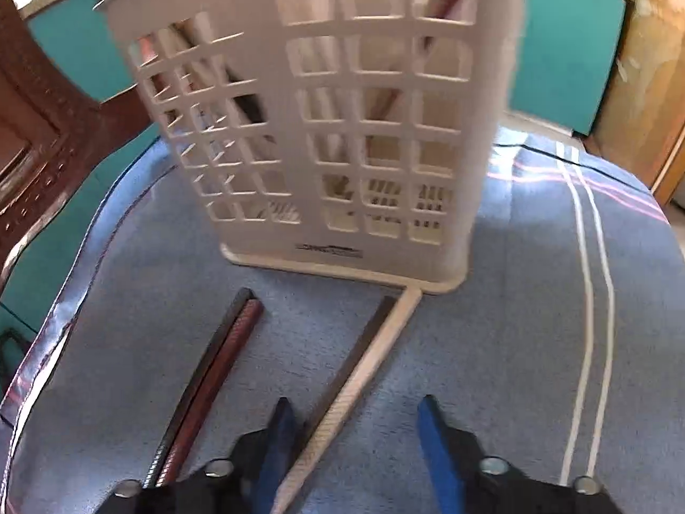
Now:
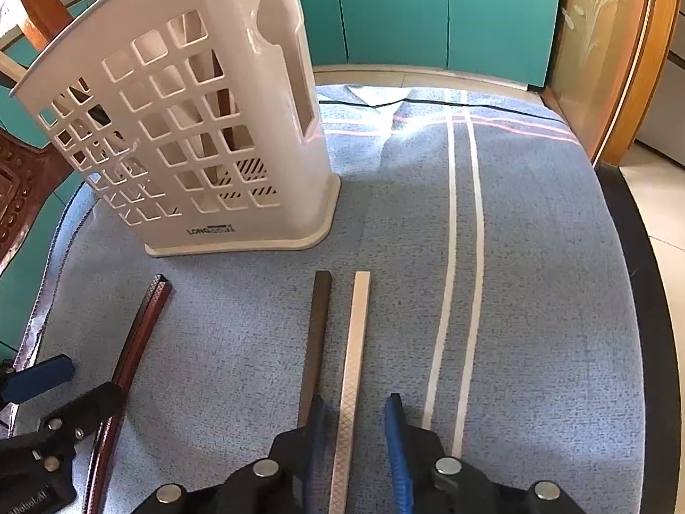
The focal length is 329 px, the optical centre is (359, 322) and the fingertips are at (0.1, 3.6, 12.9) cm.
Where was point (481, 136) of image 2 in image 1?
[600, 205]
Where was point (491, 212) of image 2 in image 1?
[618, 289]
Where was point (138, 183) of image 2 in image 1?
[255, 172]
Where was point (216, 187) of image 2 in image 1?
[369, 205]
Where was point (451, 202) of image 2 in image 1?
[585, 272]
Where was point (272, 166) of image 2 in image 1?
[460, 201]
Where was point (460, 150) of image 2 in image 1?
[586, 217]
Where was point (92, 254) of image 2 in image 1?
[146, 243]
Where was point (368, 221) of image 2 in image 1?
[507, 276]
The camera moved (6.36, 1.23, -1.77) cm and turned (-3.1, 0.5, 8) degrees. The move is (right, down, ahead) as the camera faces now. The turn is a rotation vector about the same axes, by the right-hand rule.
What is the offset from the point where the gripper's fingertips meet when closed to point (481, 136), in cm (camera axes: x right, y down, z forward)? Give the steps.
Match in image 1: (600, 205)
Lens distortion: too large to triangulate
Depth ≈ 17.6 cm
Right of the camera ≈ 7.9 cm
Down from the camera ≈ -11.9 cm
Offset = (right, down, depth) − fingertips = (7.9, -11.9, 17.6) − (0.1, 3.6, 12.9) = (7.8, -15.5, 4.7) cm
Would the fingertips close on that exact spot? no
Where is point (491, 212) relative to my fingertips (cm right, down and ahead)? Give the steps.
Match in image 1: (618, 289)
Lens distortion: too large to triangulate
Depth ≈ 15.2 cm
Right of the camera ≈ 6.8 cm
Down from the camera ≈ -5.7 cm
Offset = (right, down, depth) − fingertips = (6.8, -5.7, 15.2) − (0.1, 3.6, 12.9) = (6.7, -9.3, 2.3) cm
Would the fingertips close on that exact spot? no
